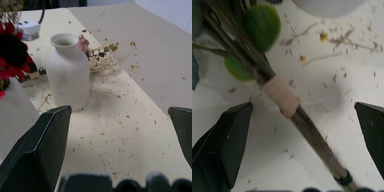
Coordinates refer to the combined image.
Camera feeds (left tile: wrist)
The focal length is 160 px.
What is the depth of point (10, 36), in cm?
12.5
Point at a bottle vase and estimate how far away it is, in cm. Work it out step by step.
Location: (68, 75)
Endpoints: (46, 73), (89, 71)
Size in pixels = sqrt((89 - 46)^2 + (73 - 71)^2) = 43 px
True size ≈ 7.3 cm
Distance from the camera = focal length * true size / size in pixels = 160 * 7.3 / 43 = 27.2 cm
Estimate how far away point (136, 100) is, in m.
0.37
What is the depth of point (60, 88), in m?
0.28
